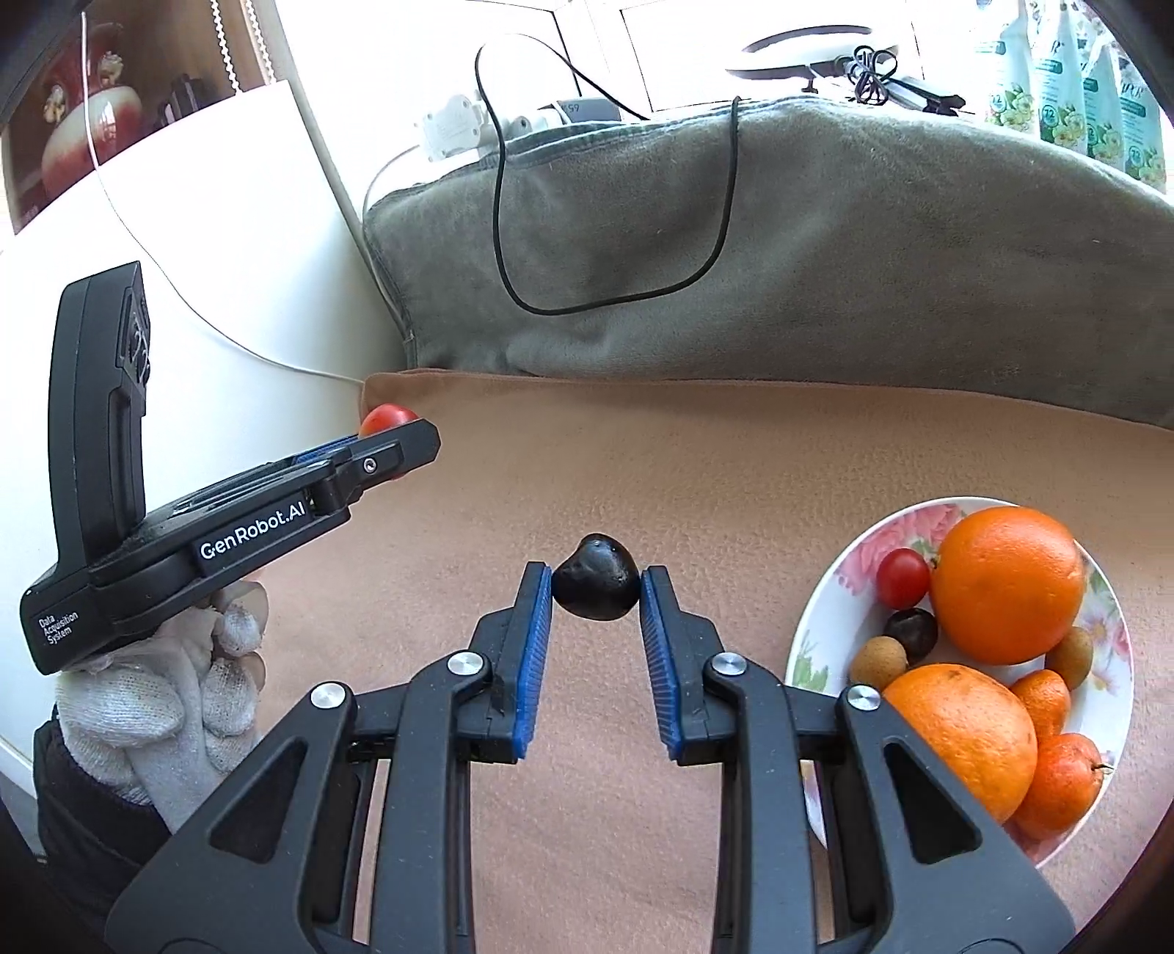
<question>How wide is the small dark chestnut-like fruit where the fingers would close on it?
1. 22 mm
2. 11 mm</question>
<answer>1. 22 mm</answer>
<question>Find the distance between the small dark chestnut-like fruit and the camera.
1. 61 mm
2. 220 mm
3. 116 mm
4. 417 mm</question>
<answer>3. 116 mm</answer>
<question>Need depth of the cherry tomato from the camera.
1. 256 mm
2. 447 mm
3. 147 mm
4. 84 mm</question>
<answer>3. 147 mm</answer>
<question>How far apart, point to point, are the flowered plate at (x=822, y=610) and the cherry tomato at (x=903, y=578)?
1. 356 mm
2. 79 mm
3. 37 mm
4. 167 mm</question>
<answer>3. 37 mm</answer>
